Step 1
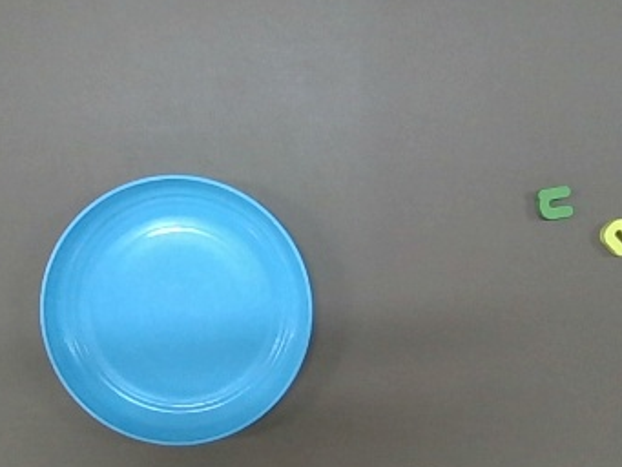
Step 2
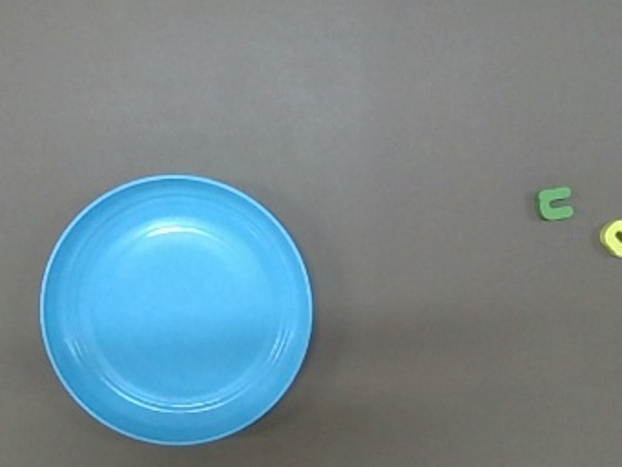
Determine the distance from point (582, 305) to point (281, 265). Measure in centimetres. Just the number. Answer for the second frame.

23.1

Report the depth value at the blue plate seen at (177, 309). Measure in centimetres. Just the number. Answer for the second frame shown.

52.4

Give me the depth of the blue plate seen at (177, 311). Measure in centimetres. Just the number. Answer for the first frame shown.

52.4

